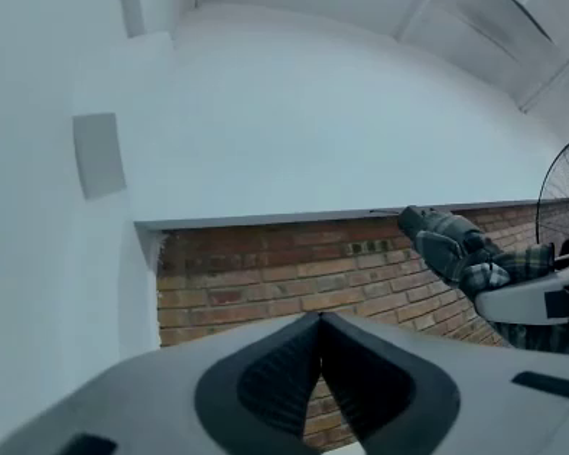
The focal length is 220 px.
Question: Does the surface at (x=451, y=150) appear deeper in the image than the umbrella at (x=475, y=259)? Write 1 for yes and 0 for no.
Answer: 1

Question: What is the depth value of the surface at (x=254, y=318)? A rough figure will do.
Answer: Roughly 70 centimeters.

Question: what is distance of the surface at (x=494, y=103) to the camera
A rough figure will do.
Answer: Roughly 147 centimeters.

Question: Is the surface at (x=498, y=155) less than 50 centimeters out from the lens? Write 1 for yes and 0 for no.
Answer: 0

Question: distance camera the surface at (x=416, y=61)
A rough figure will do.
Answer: Roughly 132 centimeters.

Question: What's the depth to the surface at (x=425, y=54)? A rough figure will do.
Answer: Roughly 145 centimeters.

